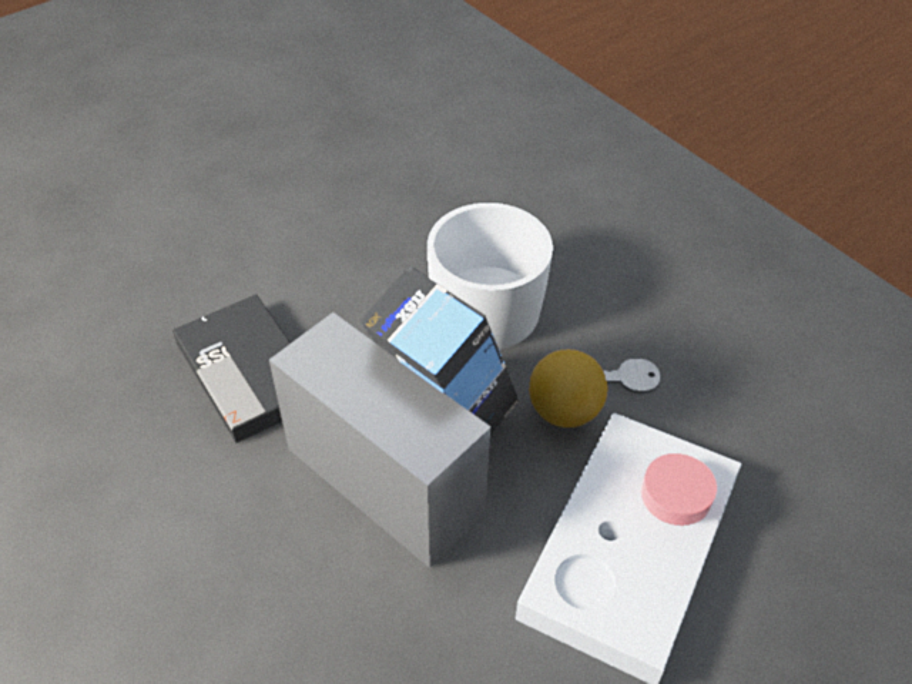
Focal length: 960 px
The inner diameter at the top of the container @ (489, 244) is 2.4 inches.
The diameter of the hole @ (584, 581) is 1.1 inches.
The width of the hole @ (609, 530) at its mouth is 0.4 inches.
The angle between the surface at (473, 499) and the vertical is 0°.
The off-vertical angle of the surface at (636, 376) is 90°.
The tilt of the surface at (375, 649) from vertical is 90°.
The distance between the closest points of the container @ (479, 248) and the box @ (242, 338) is 3.1 inches.
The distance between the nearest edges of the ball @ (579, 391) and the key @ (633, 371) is 0.4 inches.
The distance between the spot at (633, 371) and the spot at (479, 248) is 4.5 inches.
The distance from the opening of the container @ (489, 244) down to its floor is 1.7 inches.
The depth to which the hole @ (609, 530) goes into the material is 0.6 inches.
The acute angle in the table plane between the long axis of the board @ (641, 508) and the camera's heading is 27°.
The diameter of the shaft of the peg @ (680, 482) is 1.3 inches.
